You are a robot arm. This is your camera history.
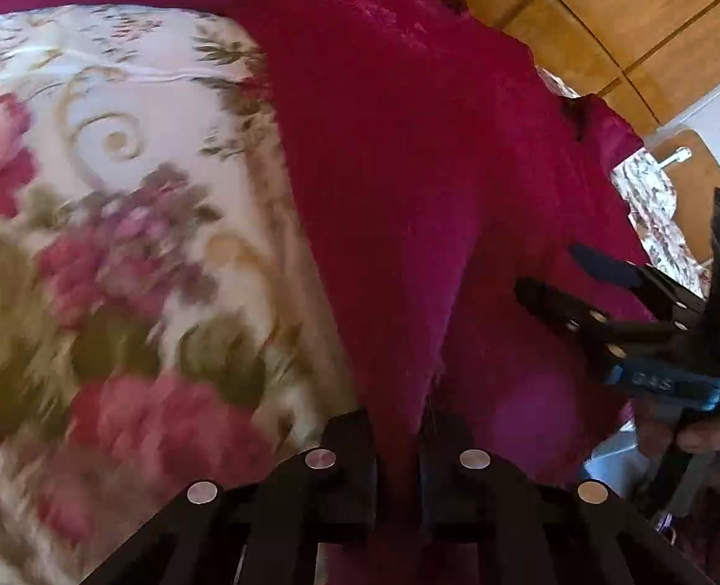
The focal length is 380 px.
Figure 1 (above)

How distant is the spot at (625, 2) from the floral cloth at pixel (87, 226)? about 932 mm
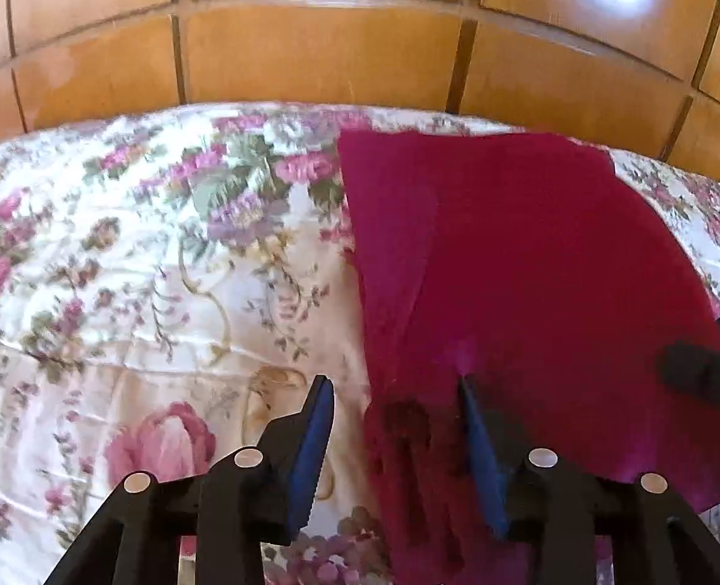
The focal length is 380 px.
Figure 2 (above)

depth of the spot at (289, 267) about 236 mm
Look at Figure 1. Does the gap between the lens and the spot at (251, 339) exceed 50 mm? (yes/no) yes
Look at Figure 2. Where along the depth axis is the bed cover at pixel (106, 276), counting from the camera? about 222 mm
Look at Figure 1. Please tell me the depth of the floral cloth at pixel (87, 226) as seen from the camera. about 107 mm
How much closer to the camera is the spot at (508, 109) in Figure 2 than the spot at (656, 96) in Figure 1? 271 mm
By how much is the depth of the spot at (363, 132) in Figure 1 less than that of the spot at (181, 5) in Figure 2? 198 mm
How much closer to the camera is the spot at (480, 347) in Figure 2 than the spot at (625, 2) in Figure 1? 342 mm
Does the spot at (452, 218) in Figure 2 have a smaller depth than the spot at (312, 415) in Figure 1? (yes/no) no
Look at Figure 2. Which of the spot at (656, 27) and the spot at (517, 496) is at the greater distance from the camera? the spot at (656, 27)
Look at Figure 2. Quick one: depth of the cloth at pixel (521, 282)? about 149 mm
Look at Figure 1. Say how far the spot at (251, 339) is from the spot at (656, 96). about 1219 mm
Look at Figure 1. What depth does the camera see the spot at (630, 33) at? about 547 mm
